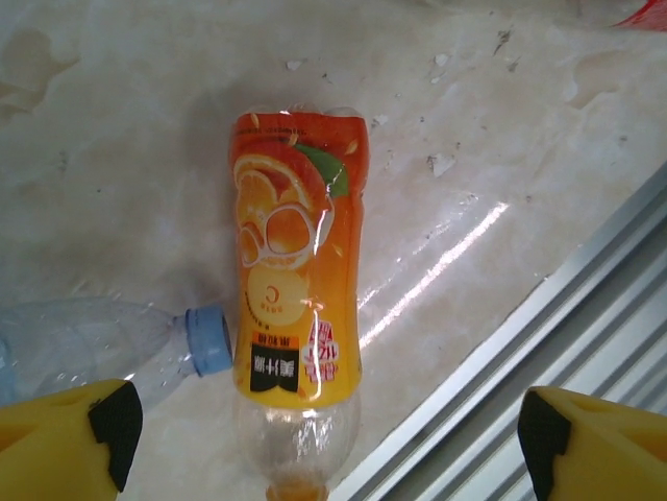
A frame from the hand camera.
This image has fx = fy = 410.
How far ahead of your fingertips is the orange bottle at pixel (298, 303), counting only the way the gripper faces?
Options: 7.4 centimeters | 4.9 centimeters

7.4 centimeters

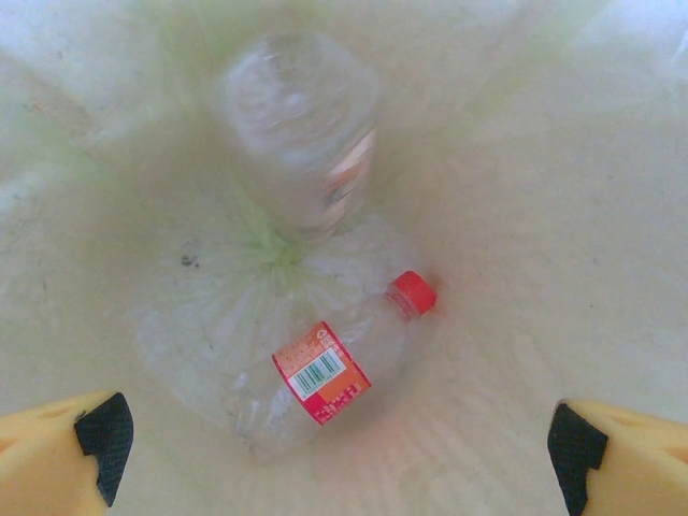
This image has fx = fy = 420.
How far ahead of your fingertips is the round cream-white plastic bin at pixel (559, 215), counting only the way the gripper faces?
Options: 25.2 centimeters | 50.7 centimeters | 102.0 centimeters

25.2 centimeters

